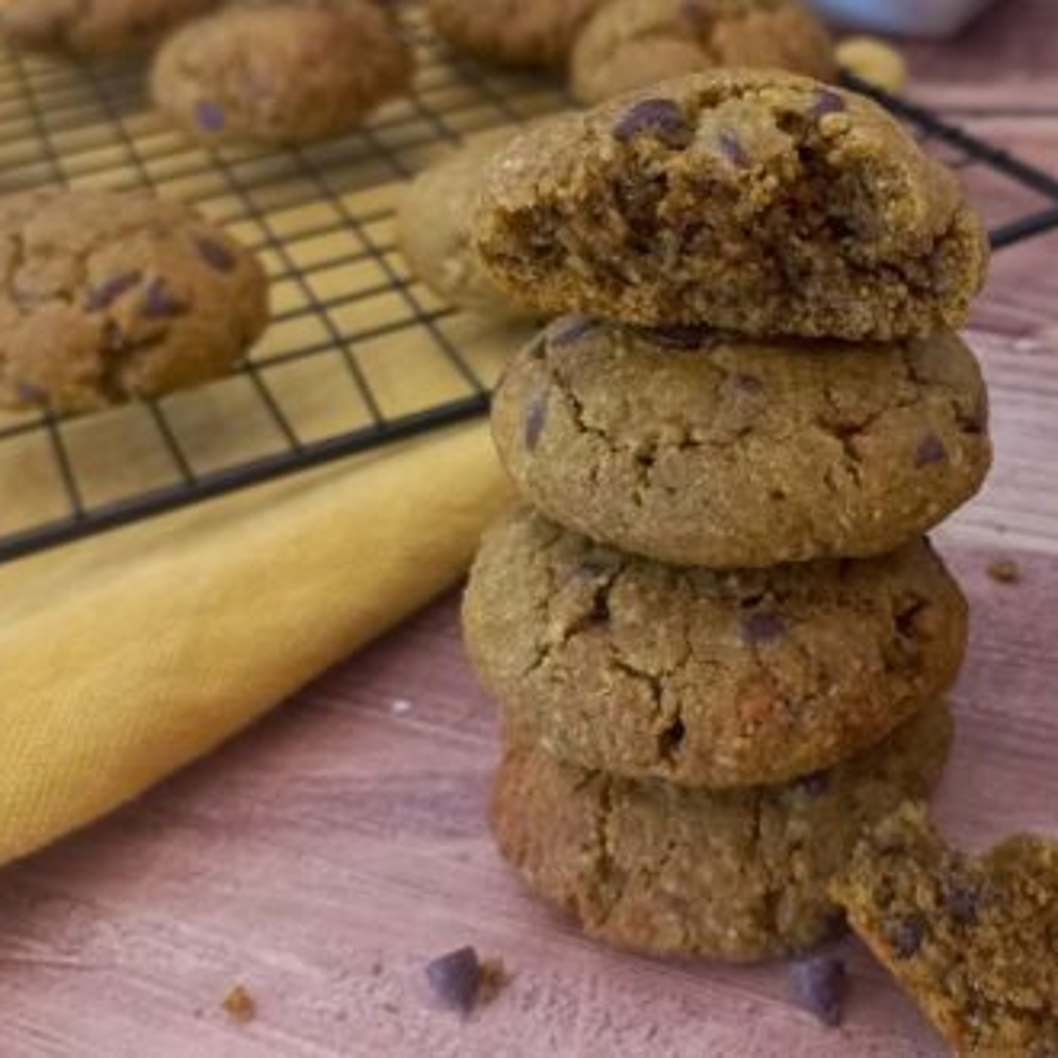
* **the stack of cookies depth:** 31.2 centimeters.
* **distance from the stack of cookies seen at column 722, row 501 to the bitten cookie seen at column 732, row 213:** 3.8 centimeters.
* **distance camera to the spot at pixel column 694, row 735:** 32.4 centimeters.
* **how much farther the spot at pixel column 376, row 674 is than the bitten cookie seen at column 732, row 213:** 10.3 centimeters.
